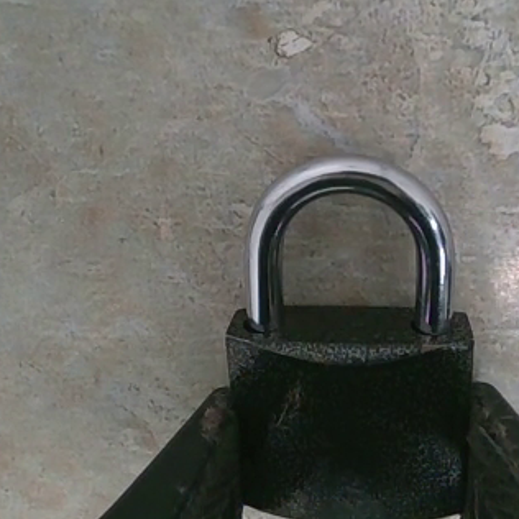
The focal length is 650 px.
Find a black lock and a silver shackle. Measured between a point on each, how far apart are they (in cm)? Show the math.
Black lock: pixel (352, 394), depth ≈ 8.2 cm
Silver shackle: pixel (367, 176), depth ≈ 8.0 cm
Difference in the image plane ≈ 2.8 cm
Depth difference = 8.2 − 8.0 = 0.2 cm
Distance = √(difference in the image plane² + depth difference²) = √(2.8² + 0.2²) = 2.8 cm
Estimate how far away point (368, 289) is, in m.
0.09
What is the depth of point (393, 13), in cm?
7.8
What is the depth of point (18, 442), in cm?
9.7
